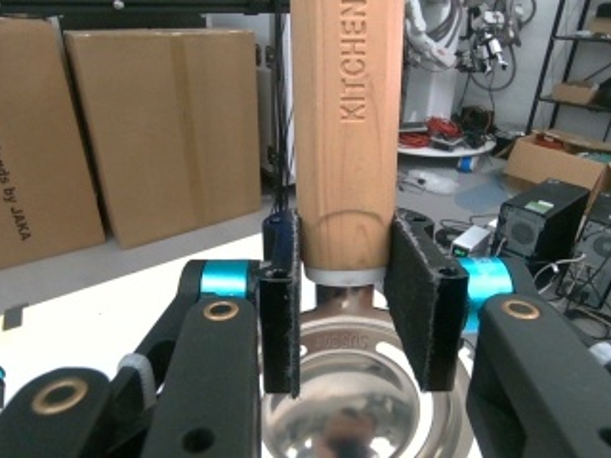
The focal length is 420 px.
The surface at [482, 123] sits 10.0 ft from the camera.
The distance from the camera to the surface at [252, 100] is 6.4 ft.
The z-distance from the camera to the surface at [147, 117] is 5.6 ft.
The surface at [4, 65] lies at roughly 4.7 ft from the camera.
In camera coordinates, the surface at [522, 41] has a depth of 9.6 ft.
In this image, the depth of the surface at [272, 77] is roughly 7.0 ft.
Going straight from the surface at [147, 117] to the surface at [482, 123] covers 7.8 ft.
